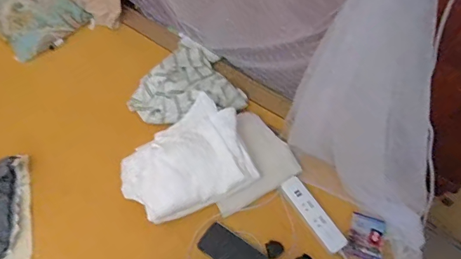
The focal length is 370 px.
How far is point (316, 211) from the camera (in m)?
0.828
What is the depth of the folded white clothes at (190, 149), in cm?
87.6
